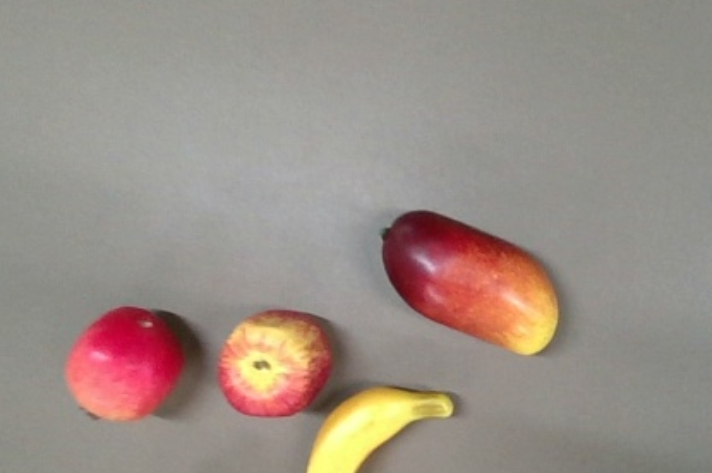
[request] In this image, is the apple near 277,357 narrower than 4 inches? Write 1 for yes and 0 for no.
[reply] 1
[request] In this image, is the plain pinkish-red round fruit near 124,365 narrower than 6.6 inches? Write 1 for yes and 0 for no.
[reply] 1
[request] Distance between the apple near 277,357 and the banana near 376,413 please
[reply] Roughly 3.0 inches.
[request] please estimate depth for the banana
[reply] Roughly 17.1 inches.
